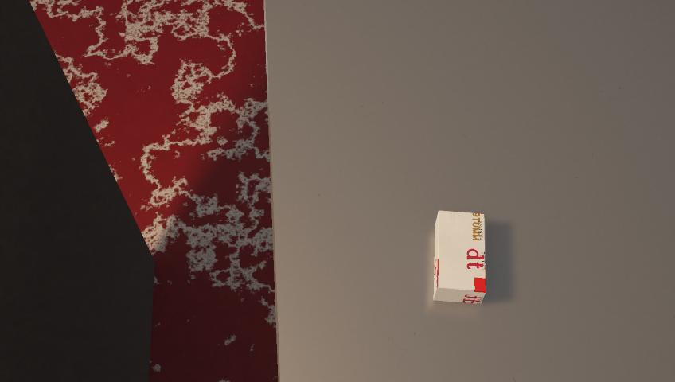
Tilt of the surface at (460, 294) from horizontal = 90°
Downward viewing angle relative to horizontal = 59°
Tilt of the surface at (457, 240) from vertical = 90°
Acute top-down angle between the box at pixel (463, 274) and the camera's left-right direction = 85°
